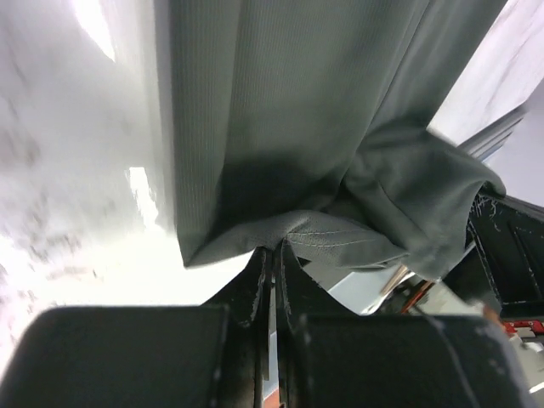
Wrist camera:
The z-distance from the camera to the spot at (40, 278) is 4.8in.
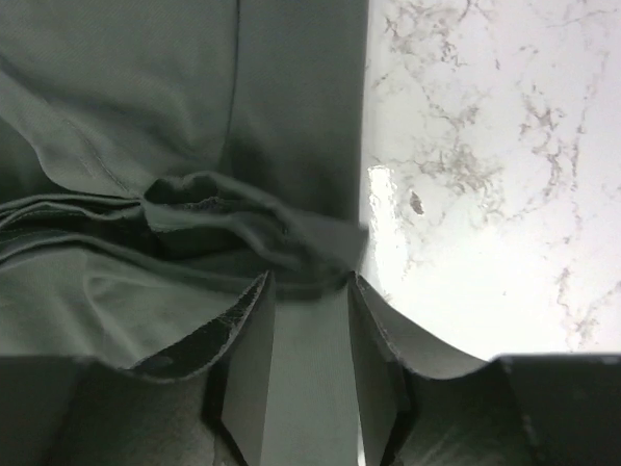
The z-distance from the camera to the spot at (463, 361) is 2.9in.
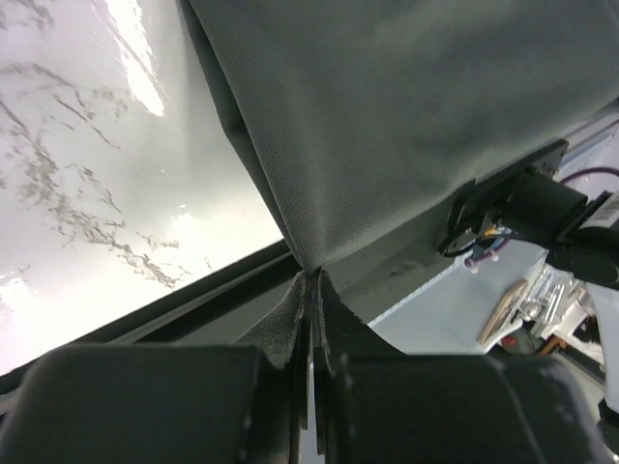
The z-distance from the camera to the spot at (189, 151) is 6.0in.
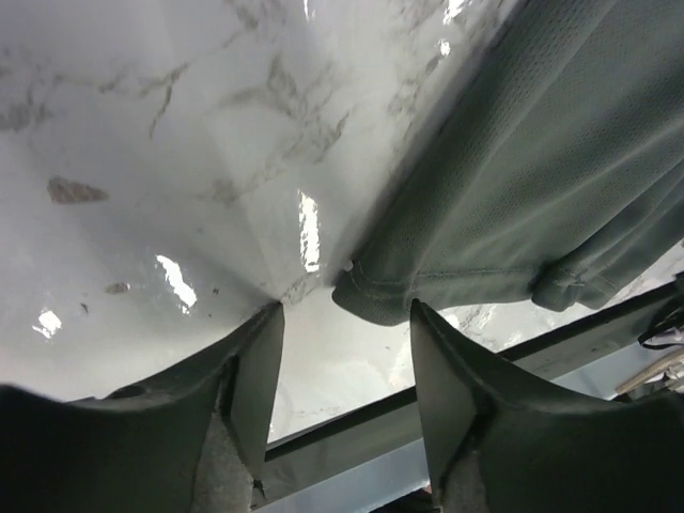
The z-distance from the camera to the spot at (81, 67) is 2.8in.
